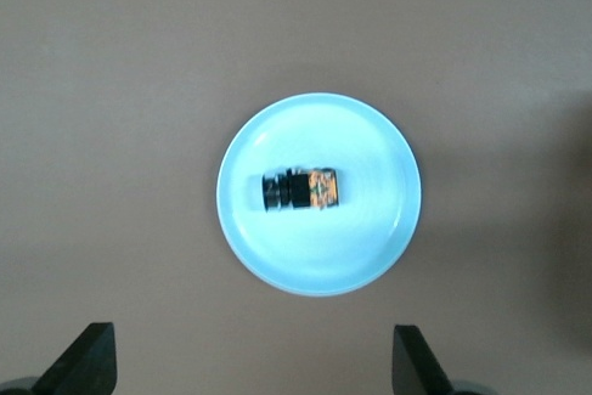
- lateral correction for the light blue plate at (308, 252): right
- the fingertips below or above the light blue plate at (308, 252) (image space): below
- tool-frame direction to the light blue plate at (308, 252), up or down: down
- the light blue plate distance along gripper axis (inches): 11.0
